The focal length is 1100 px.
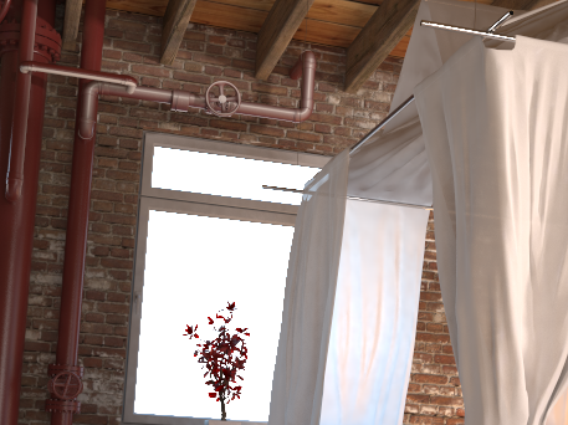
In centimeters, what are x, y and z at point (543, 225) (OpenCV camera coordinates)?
(82, 4, 345)

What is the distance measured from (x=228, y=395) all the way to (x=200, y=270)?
0.86 m

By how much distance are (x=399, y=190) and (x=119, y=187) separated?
1.89 metres

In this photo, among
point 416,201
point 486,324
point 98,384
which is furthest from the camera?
point 98,384

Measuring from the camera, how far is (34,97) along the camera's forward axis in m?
6.38

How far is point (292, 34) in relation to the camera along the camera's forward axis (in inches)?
252

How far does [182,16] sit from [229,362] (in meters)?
1.97

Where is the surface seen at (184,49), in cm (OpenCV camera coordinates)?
(-61, -98, 697)

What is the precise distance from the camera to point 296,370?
5.13 meters

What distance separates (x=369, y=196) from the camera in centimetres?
566

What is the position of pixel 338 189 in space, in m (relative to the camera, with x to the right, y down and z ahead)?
(0.24, -0.10, 4.87)

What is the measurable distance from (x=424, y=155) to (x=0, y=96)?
8.18ft

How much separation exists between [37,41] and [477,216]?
3675mm

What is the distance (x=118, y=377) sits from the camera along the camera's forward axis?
254 inches

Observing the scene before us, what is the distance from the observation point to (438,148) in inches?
151

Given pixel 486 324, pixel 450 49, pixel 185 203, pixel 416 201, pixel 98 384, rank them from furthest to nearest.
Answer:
pixel 185 203 → pixel 98 384 → pixel 416 201 → pixel 450 49 → pixel 486 324

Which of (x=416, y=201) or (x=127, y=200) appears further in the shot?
(x=127, y=200)

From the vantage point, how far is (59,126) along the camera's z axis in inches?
263

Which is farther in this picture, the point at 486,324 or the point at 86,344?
the point at 86,344

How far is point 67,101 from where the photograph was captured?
265 inches

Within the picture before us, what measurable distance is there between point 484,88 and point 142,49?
3778 millimetres

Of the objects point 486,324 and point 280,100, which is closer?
point 486,324

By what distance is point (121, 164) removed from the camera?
265 inches
